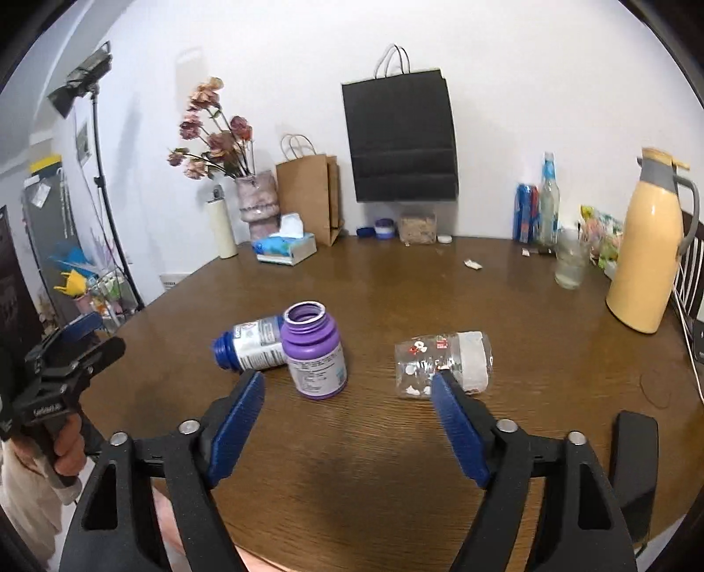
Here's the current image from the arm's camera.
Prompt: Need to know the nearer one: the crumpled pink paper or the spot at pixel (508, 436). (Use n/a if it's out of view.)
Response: n/a

Prompt: Where in the image do you see a purple jar, and how far from the camera (in cm)? (Use n/a if it's out of view.)
Response: (313, 351), 25.5 cm

